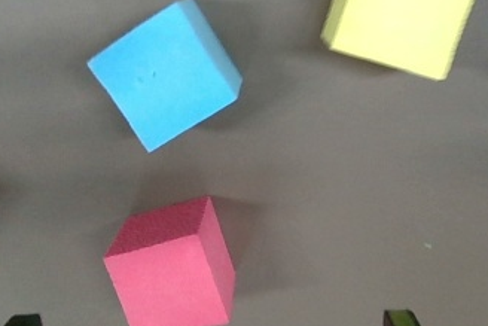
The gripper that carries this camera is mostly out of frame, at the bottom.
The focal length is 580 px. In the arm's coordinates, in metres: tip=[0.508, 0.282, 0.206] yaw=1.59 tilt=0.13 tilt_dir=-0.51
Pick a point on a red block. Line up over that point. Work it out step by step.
Red block: at (167, 271)
Going straight down, the gripper lands at: (254, 128)
Offset right in the image: about -0.049 m
Offset up in the image: about -0.071 m
Image right, in the arm's axes = (cos(yaw), sin(yaw)) = (cos(1.59), sin(1.59)) = (-0.019, 1.000)
Image up, in the arm's axes = (-sin(yaw), cos(yaw)) = (-1.000, -0.019)
Move = offset right * image right + offset up * image up = -0.049 * (-0.019, 1.000) + (-0.071) * (-1.000, -0.019) = (0.072, -0.048) m
New position = tip + move = (0.508, 0.282) + (0.072, -0.048) = (0.580, 0.234) m
Length of the move = sqrt(0.072^2 + (-0.048)^2) = 0.087 m
Lined up before the move (within 0.02 m)? 0.087 >= 0.02, so no
